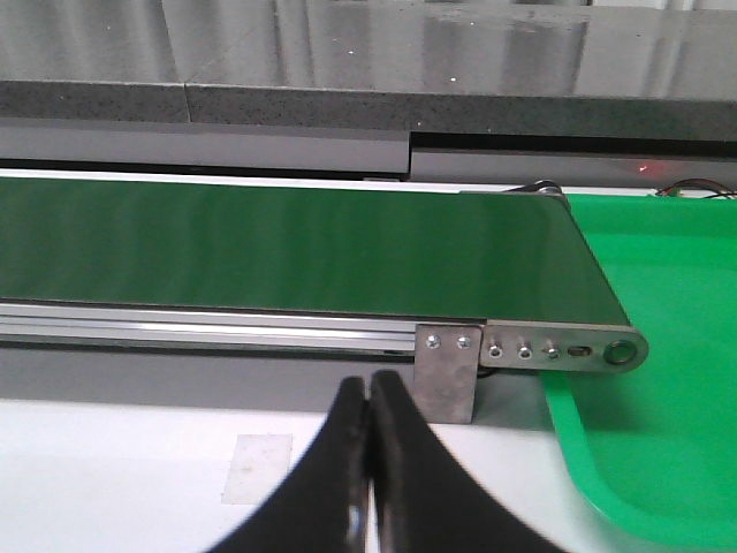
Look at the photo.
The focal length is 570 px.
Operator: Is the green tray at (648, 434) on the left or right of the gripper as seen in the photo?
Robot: right
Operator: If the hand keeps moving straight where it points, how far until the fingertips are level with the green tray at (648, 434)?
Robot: 16.4 cm
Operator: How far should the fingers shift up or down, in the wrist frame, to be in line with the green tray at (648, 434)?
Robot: 12.7 cm down
